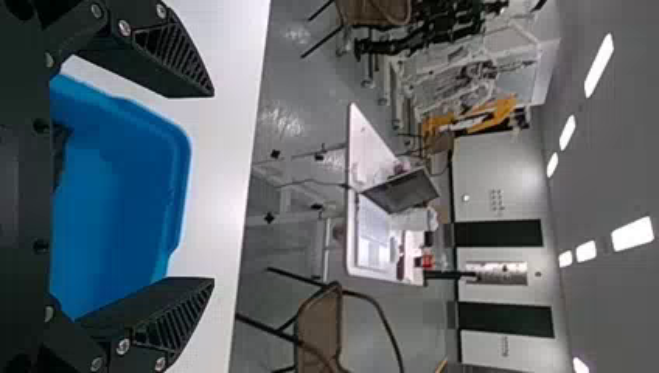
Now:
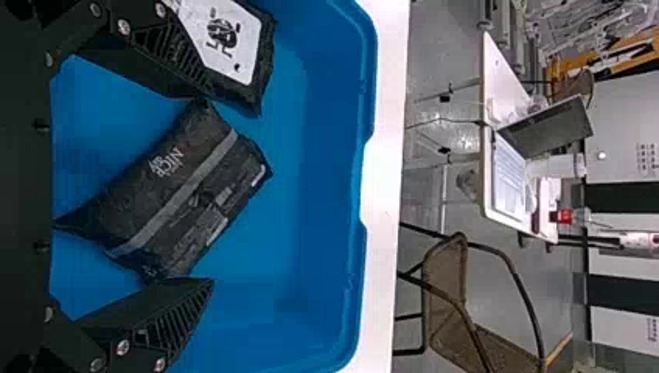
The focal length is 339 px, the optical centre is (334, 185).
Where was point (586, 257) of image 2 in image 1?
[456, 287]
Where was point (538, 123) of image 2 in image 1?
[394, 187]
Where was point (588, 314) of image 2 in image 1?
[459, 338]
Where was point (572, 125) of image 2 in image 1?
[422, 188]
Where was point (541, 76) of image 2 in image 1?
[417, 130]
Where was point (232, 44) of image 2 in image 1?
out of view
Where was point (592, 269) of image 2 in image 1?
[461, 297]
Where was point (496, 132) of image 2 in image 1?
[360, 194]
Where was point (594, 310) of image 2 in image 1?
[463, 333]
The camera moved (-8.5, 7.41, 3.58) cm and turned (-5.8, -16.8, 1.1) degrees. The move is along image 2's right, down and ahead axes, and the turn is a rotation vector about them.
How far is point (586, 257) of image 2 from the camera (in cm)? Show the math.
Match in image 1: (456, 287)
Lens distortion: small
Corrected for the turn = (456, 287) rotated by (5.8, 16.8, -1.1) degrees = (582, 261)
Shift in x = 582 − 586 = -4 px, too small to triangulate
Depth by eye ≈ 684.5 cm
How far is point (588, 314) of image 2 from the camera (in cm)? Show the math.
Match in image 1: (459, 338)
Lens distortion: small
Corrected for the turn = (459, 338) rotated by (5.8, 16.8, -1.1) degrees = (584, 317)
Shift in x = 584 − 588 = -4 px, too small to triangulate
Depth by eye ≈ 668.2 cm
